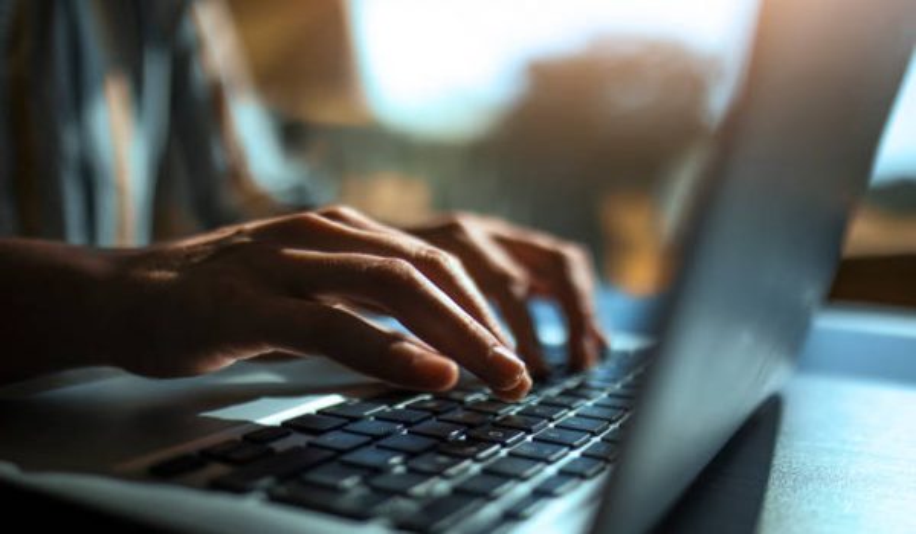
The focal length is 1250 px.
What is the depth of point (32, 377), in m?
0.47
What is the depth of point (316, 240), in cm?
50.9
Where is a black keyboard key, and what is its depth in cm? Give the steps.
Location: (270, 469)
Edge pixels: (212, 485), (330, 452)
Size in the image = sqrt((330 - 212)^2 + (485 - 452)^2) = 123 px
Physical size: about 3.6 cm
Distance = focal length * physical size / size in the image = 1250 * 3.6 / 123 = 36.6 cm
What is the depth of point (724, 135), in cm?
31.7
